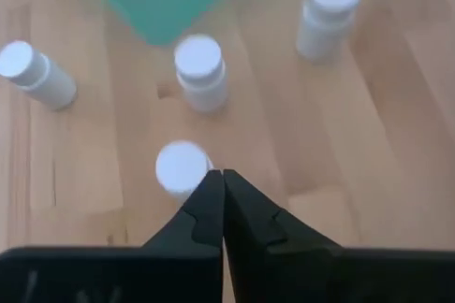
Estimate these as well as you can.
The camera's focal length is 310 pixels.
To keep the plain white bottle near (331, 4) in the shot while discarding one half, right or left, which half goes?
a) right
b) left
b) left
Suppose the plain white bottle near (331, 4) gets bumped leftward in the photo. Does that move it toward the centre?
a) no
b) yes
b) yes
